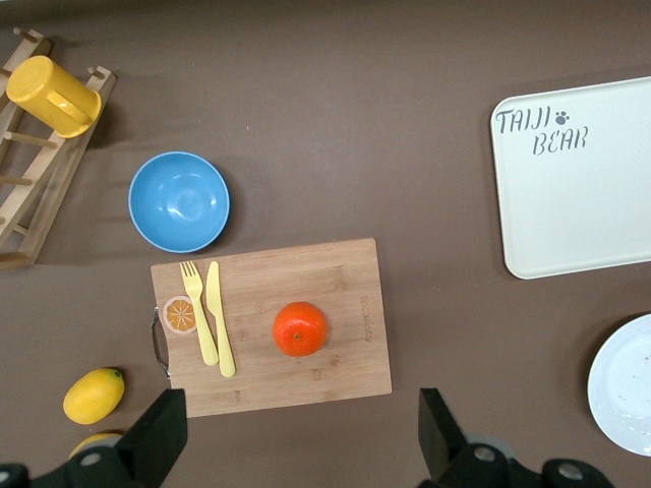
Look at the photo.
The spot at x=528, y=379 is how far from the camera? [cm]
60.3 centimetres, roughly.
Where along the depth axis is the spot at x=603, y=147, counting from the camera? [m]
It's 0.570 metres away.
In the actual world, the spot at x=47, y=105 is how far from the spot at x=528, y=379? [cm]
I get 74.8 centimetres.
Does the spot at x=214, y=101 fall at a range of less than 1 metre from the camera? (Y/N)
Y
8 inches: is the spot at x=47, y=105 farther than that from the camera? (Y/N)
Y
